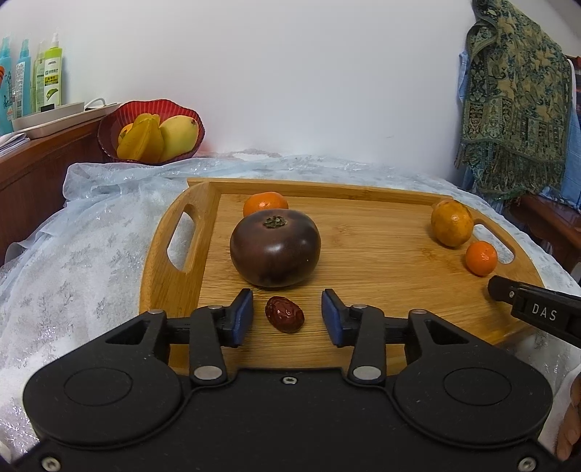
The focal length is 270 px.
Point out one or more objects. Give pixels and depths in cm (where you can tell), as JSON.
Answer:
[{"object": "bamboo tray", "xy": [381, 261], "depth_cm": 23.3}, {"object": "dark purple tomato-like fruit", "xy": [275, 248], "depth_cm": 17.2}, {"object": "tangerine", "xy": [265, 203]}]

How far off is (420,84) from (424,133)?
0.141 metres

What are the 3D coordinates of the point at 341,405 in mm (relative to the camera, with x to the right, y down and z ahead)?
(12, 39, 50)

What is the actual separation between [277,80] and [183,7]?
30.6 cm

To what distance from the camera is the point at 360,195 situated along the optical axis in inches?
13.38

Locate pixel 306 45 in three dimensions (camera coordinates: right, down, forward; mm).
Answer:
(41, -424, 523)

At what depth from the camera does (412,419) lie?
41 millimetres

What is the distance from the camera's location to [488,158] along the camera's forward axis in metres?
0.532

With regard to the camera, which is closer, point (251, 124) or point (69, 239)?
point (69, 239)

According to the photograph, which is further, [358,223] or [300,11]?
[300,11]

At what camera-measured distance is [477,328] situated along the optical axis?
0.544 ft

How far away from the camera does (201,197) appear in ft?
0.868

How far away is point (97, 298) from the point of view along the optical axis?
0.548 ft

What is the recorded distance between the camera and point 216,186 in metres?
0.310

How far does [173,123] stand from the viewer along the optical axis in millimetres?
414

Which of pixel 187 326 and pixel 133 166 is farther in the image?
pixel 133 166

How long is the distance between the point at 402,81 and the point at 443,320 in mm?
688

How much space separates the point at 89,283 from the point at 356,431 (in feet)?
0.746
